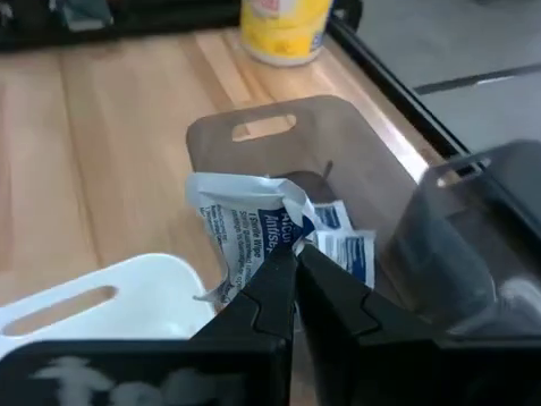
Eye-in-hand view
Tell me whether the surface at column 10, row 180 is closer to the camera than the surface at column 386, row 40. Format: JSON
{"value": true}
Tell me whether the surface at column 361, row 288 is closer to the camera than the surface at column 285, row 33. Format: JSON
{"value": true}
Tell me whether the surface at column 132, row 277 is closer to the camera than the surface at column 214, row 101. Format: JSON
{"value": true}
How far is the surface at column 7, row 253 from me, looking through this camera? I need it in cm. A rough figure will do. Format: JSON
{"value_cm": 27}
Estimate, in the real 3D scene, the distance from the surface at column 386, row 40 to the surface at column 10, row 180. I need it in cm. A rough figure will do. Format: JSON
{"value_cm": 240}
Measure the surface at column 7, row 253 to the surface at column 361, row 288, straight line. I need it in cm. A rough figure will do. Format: JSON
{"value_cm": 29}
From the surface at column 285, row 33, how far is the surface at column 214, row 101? I need it in cm. A rough figure will do. Format: JSON
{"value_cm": 12}
